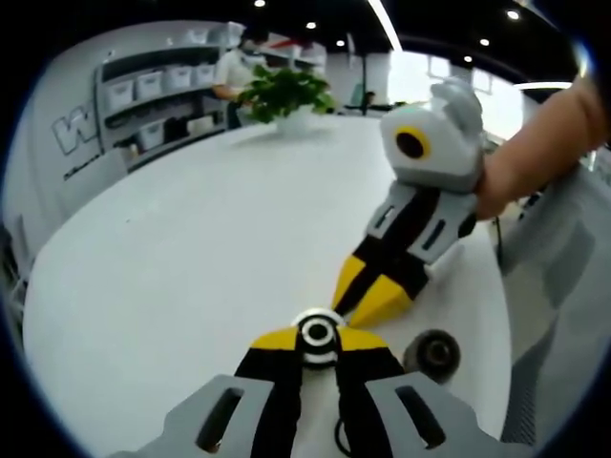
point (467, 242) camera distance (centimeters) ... 21
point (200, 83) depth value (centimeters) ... 141
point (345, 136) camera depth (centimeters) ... 69
